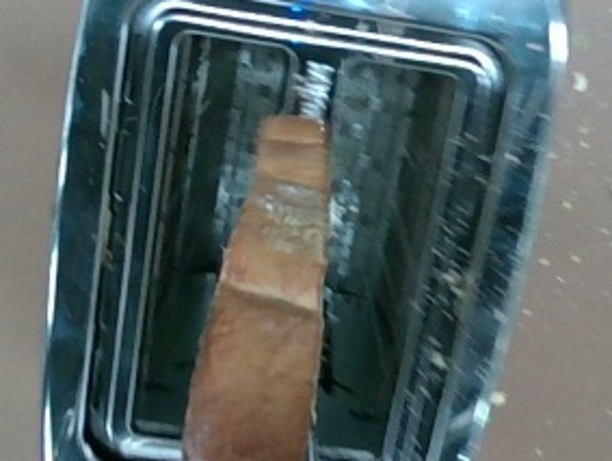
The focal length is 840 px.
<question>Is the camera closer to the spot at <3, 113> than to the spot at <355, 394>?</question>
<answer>No.</answer>
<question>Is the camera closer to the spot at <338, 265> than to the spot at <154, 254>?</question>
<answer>No.</answer>
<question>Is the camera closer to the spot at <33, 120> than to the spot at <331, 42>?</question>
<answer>No.</answer>
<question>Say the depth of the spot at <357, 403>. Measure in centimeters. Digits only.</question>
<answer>32.2</answer>
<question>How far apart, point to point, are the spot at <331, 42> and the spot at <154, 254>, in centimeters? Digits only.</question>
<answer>9.2</answer>
